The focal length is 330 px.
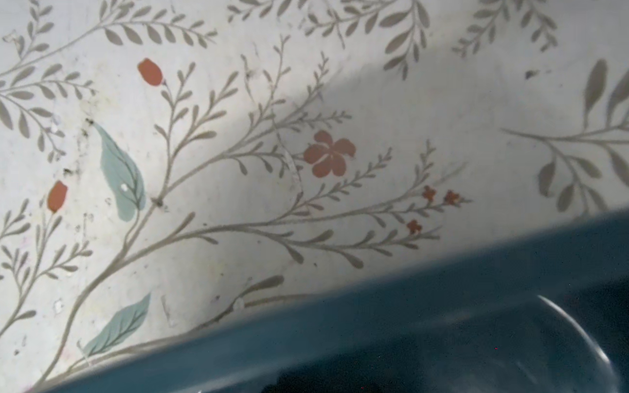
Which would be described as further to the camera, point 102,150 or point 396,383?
point 102,150

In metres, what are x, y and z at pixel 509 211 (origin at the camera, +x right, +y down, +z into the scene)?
(0.057, 0.004, 0.094)

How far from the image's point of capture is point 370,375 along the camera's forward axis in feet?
0.298

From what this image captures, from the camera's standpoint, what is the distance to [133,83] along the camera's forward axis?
0.111m

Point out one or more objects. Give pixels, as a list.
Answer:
- blue tray (376, 317)

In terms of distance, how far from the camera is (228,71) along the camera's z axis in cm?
10.7

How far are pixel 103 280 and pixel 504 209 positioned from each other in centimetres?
12.8

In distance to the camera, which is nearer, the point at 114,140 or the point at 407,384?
the point at 407,384

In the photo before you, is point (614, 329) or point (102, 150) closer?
point (614, 329)

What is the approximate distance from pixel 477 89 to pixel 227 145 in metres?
0.078

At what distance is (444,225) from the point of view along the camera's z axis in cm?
9.6

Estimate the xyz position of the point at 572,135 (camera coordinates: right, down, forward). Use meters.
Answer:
(0.074, -0.016, 0.094)

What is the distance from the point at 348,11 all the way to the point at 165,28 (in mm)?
59

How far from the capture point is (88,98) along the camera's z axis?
113 millimetres

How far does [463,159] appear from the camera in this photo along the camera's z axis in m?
0.097

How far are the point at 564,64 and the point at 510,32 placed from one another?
0.017 m

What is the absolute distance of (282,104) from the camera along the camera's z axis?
10.5 cm

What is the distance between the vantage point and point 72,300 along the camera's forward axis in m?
0.109
